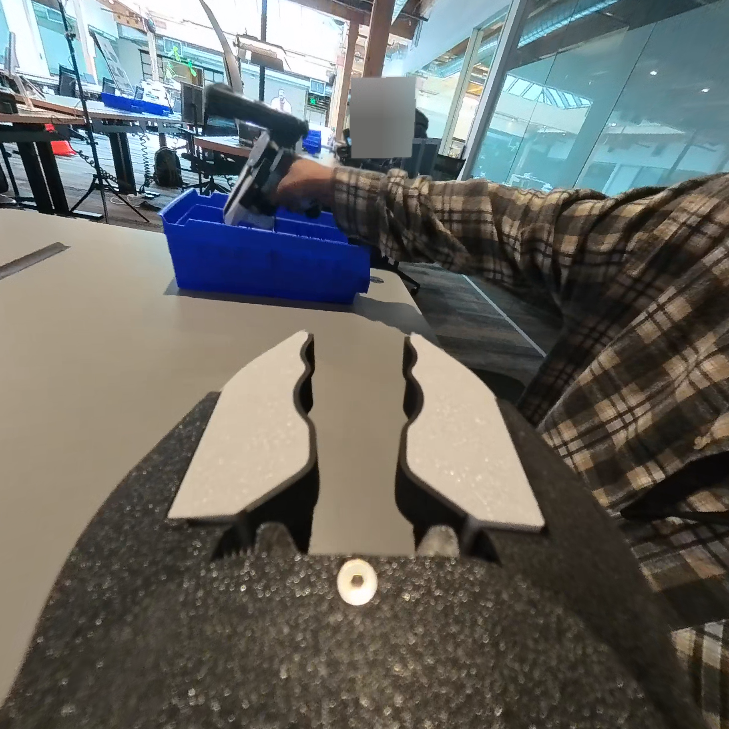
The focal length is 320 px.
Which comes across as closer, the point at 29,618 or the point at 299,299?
the point at 29,618

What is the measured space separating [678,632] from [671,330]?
0.745ft

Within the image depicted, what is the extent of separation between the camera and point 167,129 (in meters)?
3.69

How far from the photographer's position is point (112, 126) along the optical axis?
105.90 inches

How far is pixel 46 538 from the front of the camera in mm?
187

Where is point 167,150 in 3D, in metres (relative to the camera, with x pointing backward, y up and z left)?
(-3.861, 2.611, 2.405)

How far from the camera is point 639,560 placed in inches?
9.72

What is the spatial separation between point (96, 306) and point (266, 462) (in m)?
0.45

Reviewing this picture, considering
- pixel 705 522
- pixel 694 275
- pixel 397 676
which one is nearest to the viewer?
pixel 397 676

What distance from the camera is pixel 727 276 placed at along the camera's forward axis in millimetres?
262

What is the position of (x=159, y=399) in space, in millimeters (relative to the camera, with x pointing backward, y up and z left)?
(-290, -31, 186)

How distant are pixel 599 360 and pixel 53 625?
405mm

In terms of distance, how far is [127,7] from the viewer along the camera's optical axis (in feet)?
14.87

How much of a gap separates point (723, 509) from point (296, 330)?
426 mm

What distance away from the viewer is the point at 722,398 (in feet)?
0.77

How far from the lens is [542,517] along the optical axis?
6.4 cm

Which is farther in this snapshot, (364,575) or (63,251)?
(63,251)

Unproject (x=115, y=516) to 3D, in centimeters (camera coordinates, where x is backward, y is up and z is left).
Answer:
(-6.1, -2.9, 4.7)

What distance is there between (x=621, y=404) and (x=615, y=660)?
0.33 meters

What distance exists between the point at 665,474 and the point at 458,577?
299 mm

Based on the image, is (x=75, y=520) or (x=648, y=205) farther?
(x=648, y=205)

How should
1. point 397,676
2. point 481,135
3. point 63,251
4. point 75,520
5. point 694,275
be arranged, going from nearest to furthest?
point 397,676 → point 75,520 → point 694,275 → point 63,251 → point 481,135

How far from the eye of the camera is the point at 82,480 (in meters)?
0.22
